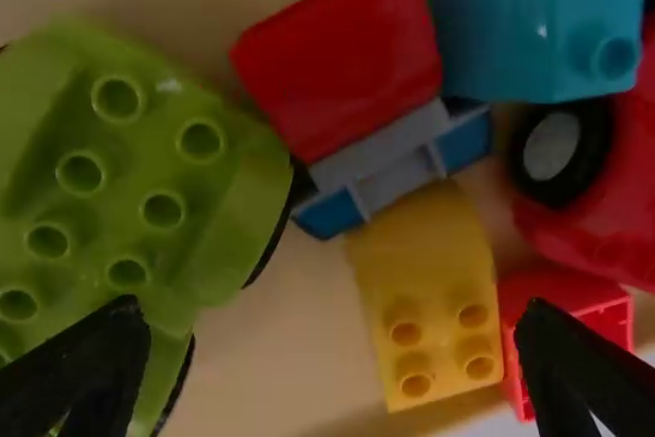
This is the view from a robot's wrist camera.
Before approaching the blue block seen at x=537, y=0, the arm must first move 3.6 centimetres to the right and 6.1 centimetres up.
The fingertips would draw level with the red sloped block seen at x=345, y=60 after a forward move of 1.0 centimetres.
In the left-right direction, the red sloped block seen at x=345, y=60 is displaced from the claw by 0.3 centimetres to the right.
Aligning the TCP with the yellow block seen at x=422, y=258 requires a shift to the right.
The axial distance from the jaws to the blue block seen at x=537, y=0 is 1.4 centimetres.
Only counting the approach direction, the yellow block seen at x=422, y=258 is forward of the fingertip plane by 1.7 centimetres.
